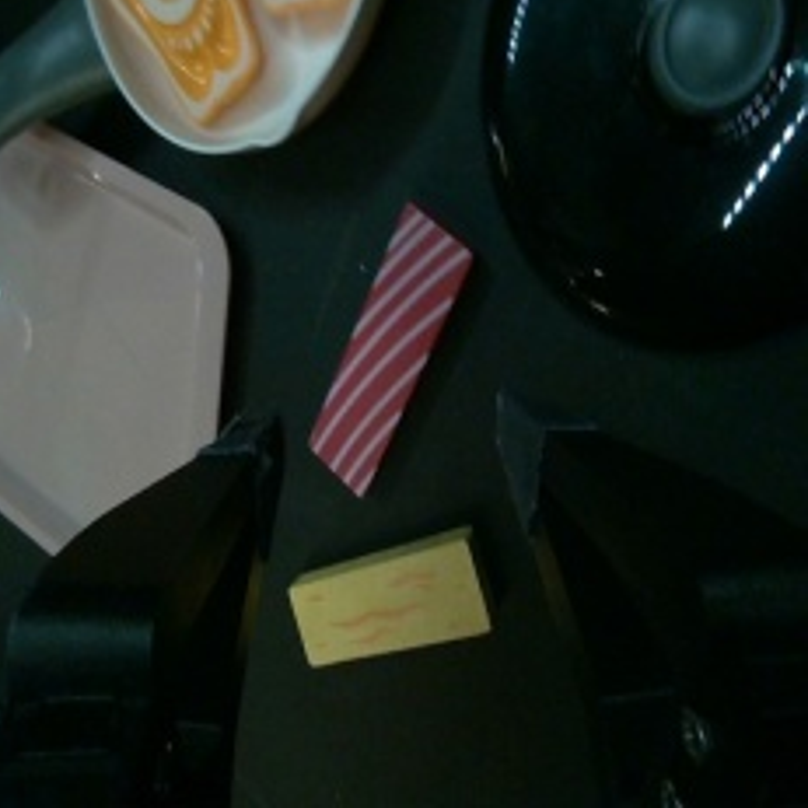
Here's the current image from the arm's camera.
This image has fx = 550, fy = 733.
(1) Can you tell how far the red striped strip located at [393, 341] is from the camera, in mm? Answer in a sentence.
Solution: The red striped strip located at [393, 341] is at a depth of 174 mm.
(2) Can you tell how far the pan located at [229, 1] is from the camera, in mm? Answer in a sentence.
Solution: The pan located at [229, 1] is at a depth of 170 mm.
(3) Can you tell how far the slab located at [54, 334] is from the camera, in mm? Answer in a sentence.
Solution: The slab located at [54, 334] is at a depth of 257 mm.
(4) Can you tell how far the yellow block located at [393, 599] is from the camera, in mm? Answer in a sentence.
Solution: The yellow block located at [393, 599] is at a depth of 185 mm.
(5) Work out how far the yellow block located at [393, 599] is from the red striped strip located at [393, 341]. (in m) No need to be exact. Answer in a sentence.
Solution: The segment joining the yellow block located at [393, 599] and the red striped strip located at [393, 341] has a length of 0.07 m.
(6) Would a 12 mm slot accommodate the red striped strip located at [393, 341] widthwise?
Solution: no
